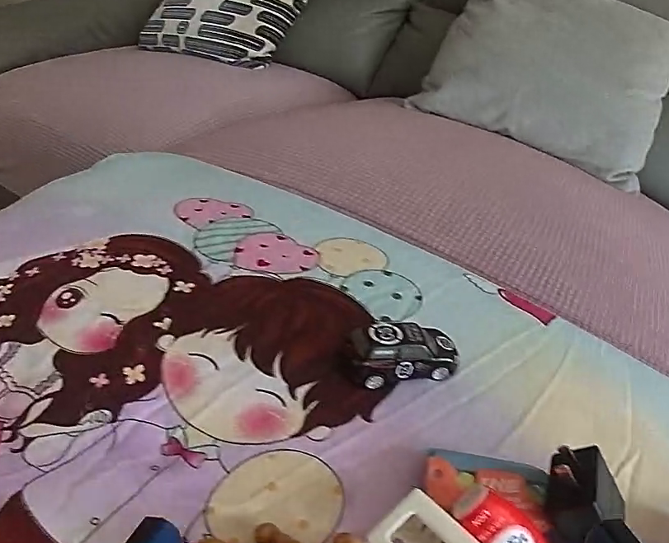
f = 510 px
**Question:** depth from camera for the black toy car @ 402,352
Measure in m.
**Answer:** 0.284 m

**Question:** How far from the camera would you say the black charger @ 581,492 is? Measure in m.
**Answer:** 0.194 m

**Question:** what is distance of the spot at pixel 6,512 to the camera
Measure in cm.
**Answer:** 18.7 cm

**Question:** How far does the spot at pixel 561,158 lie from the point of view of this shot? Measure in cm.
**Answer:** 73.8 cm

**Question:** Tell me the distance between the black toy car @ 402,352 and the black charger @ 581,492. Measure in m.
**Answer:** 0.127 m

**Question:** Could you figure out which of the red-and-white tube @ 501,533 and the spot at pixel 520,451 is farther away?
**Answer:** the spot at pixel 520,451

